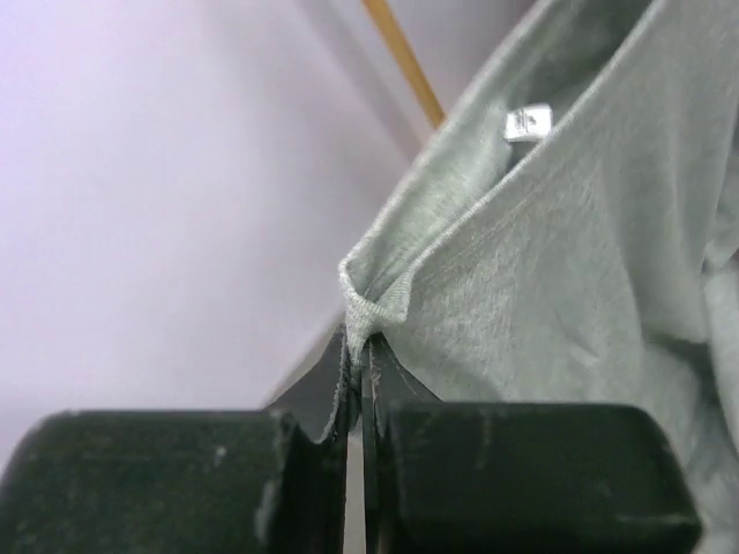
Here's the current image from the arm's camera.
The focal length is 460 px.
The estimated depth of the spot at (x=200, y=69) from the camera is 44.7 cm.
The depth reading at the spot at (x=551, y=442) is 3.3 cm.
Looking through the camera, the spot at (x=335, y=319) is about 72.4 cm away.
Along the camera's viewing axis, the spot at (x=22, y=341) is 46.9 cm out.
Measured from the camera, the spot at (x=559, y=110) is 17.7 cm away.
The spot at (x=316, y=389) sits 9.2 cm from the camera.
